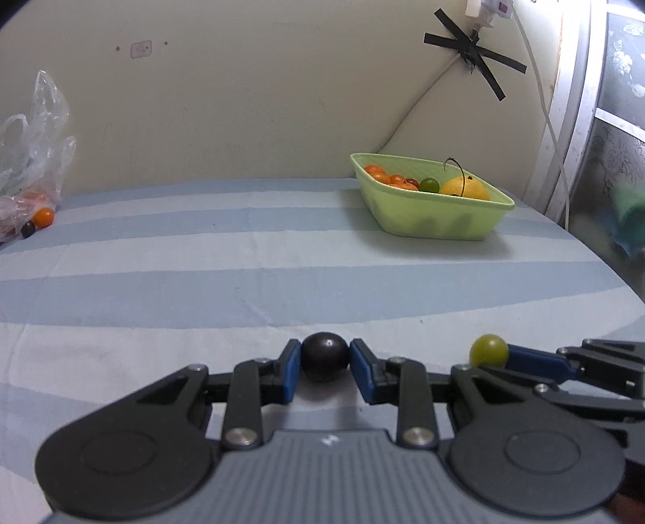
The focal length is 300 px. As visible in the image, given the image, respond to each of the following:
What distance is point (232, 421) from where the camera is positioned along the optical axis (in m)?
0.066

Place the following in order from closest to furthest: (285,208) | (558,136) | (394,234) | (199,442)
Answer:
(199,442), (394,234), (285,208), (558,136)

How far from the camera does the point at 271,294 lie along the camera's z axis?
0.208m

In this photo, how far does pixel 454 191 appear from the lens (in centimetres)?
29.8

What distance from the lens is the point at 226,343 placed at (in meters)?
0.169

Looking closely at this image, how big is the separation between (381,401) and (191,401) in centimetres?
6.7

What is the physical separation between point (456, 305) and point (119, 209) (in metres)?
0.389

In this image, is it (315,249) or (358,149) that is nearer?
(315,249)

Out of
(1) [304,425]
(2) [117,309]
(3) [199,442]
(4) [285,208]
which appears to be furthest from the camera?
(4) [285,208]

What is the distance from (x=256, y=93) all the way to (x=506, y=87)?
0.432 meters

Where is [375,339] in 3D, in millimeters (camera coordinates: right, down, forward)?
(29, 38, 183)

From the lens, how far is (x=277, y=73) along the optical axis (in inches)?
13.14

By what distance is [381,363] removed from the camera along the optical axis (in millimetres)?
117

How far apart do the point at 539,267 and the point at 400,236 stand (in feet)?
0.556

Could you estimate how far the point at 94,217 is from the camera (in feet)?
0.939

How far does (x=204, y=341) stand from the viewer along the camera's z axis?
16.8 cm

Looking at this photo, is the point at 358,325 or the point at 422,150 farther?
the point at 422,150

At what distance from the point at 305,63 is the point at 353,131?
0.415 feet

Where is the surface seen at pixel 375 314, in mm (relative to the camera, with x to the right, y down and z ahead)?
(31, 25, 202)

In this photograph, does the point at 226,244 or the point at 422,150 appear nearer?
the point at 226,244

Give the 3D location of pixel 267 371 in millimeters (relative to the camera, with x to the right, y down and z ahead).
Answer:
(-23, 35, 107)

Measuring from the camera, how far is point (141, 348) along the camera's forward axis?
155mm

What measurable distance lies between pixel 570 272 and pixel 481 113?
1.042 feet
